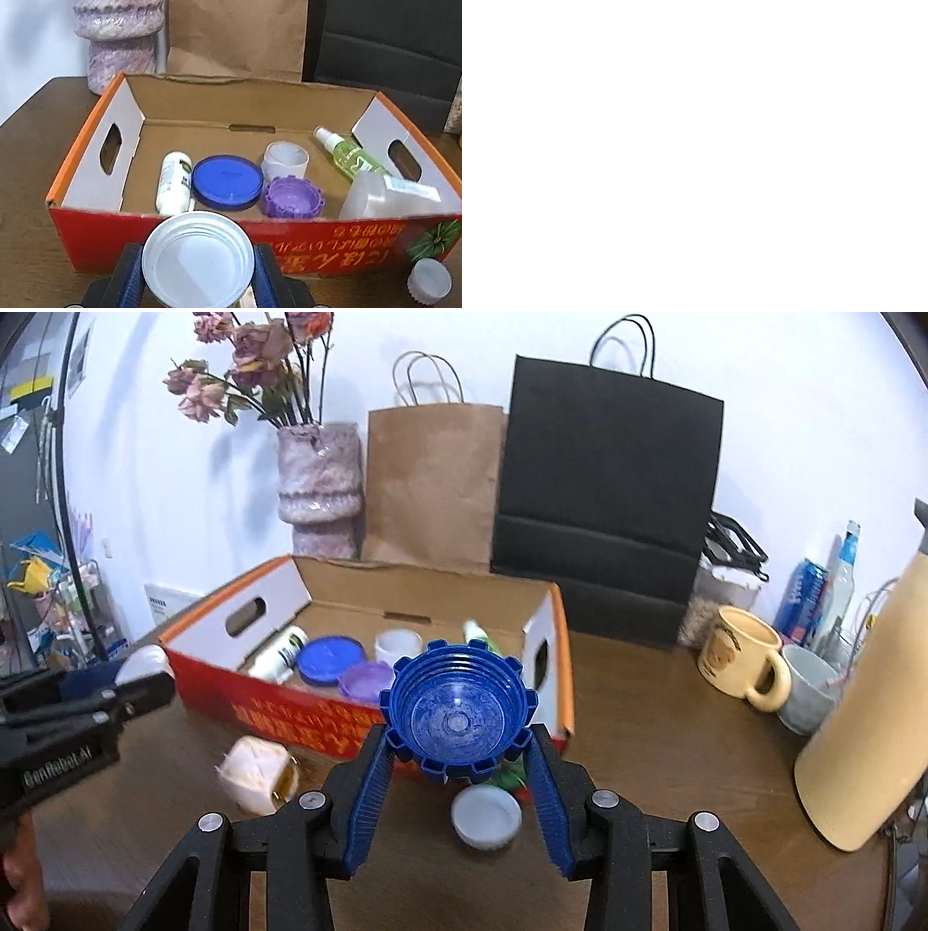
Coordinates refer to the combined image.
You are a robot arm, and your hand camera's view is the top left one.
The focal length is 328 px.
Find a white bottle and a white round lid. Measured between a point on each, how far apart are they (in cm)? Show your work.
White bottle: at (174, 183), depth ≈ 26.9 cm
White round lid: at (198, 263), depth ≈ 10.8 cm
Difference in the image plane ≈ 2.7 cm
Depth difference = 26.9 − 10.8 = 16.1 cm
Straight-line distance = √(difference in the image plane² + depth difference²) = √(2.7² + 16.1²) = 16.3 cm
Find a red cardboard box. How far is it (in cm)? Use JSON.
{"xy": [341, 247], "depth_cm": 20.2}
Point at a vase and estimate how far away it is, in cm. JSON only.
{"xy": [117, 5], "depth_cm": 36.7}
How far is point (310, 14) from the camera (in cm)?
41.0
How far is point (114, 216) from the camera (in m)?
0.183
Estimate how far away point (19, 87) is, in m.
0.581
